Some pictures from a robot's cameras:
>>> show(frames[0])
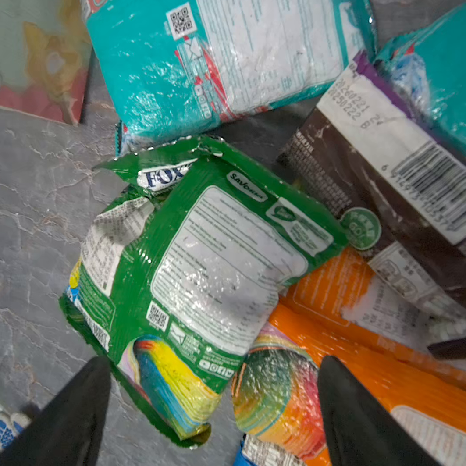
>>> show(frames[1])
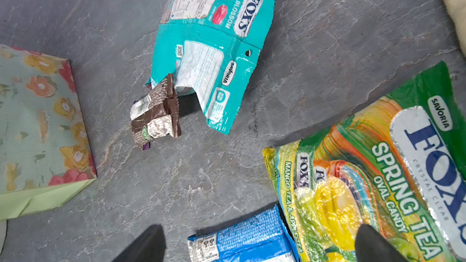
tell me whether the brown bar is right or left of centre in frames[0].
right
